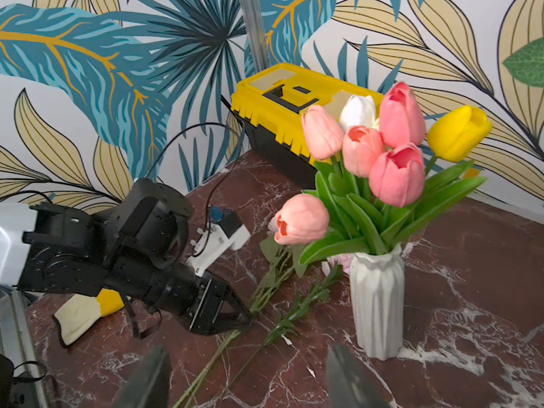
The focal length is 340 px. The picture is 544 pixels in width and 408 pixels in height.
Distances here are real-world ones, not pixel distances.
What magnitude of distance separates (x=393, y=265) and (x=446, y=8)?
40.9cm

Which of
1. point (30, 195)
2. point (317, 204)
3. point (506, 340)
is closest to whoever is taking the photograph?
point (317, 204)

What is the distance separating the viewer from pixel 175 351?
535mm

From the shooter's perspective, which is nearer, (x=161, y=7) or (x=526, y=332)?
(x=526, y=332)

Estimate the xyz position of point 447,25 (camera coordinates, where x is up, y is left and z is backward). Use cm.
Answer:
(27.0, -28.1, -54.7)

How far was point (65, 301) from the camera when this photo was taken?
2.107ft

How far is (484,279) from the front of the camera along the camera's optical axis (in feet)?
1.749

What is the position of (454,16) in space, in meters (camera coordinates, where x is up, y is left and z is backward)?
(0.277, -0.286, -0.533)

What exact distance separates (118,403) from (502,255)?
616 mm

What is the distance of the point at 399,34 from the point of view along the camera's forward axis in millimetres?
607

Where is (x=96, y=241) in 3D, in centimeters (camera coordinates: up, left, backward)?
(-3.7, 19.3, -36.2)

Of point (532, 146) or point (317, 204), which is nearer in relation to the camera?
point (317, 204)

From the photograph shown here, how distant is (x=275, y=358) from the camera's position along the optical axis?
50.2 cm

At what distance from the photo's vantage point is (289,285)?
0.583 metres

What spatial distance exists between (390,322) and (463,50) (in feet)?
1.372

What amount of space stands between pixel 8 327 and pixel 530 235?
911 mm

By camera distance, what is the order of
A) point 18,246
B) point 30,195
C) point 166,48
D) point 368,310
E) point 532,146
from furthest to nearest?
point 166,48, point 30,195, point 532,146, point 368,310, point 18,246

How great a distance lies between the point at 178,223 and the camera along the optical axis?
36.3cm

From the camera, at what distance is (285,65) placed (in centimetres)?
79.8

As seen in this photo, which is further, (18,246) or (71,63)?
(71,63)

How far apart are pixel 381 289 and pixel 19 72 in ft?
2.146

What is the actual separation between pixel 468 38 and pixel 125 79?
2.078 ft

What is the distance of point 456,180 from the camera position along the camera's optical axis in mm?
316
